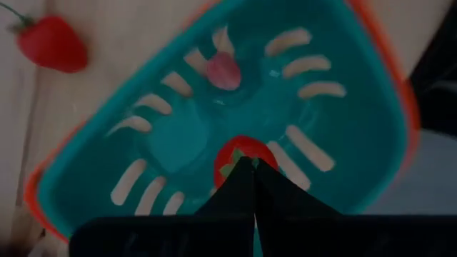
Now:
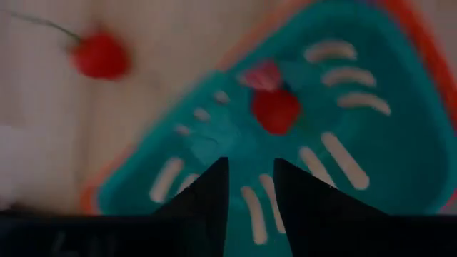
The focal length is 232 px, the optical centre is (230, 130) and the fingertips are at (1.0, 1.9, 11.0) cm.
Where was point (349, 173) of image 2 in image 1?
[315, 160]
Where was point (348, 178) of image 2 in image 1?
[315, 165]
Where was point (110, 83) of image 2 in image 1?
[64, 75]
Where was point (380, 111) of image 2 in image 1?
[336, 95]
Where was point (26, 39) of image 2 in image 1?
out of view
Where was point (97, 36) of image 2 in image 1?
[46, 17]
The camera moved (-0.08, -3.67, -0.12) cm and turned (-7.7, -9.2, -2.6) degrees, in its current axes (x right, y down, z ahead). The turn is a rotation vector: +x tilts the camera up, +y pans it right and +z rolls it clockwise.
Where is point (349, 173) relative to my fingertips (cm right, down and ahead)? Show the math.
In image 1: (315, 160)
Lens distortion: small
Corrected for the turn = (315, 160) rotated by (7.7, 9.2, 2.6) degrees = (358, 135)
Disparity in y = 135 - 173 = -38 px
Pixels from centre = 135 - 130 = 5 px
Depth = (focal length * move down - pixels from centre * move ahead) / disparity = (232 * (-3.67) - 5 * (-0.12)) / (-38) = (-851.44 - (-0.6)) / (-38) = -850.84 / (-38) = 22.4 cm
Right of the camera = (x - centre x) * depth / focal length = (349 - 230) * 22.4 / 232 = 11.5 cm
Down from the camera = (y - centre y) * depth / focal length = (173 - 130) * 22.4 / 232 = 4.2 cm
From the fingertips = (right, down, depth) - fingertips = (11.5, 4.2, 22.4) - (1.0, 1.9, 11.0) = (10.5, 2.3, 11.4) cm
Between the fingers? no
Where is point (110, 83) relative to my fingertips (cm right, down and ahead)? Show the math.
In image 1: (64, 75)
Lens distortion: small
Corrected for the turn = (64, 75) rotated by (7.7, 9.2, 2.6) degrees = (113, 41)
Disparity in y = 41 - 83 = -42 px
Pixels from centre = 41 - 130 = -89 px
Depth = (focal length * move down - pixels from centre * move ahead) / disparity = (232 * (-3.67) - (-89) * (-0.12)) / (-42) = (-851.44 - 10.68) / (-42) = -862.12 / (-42) = 20.5 cm
Right of the camera: about -10.7 cm
Down from the camera: about -4.3 cm
From the fingertips = (right, down, depth) - fingertips = (-10.7, -4.3, 20.5) - (1.0, 1.9, 11.0) = (-11.7, -6.2, 9.5) cm
Between the fingers? no
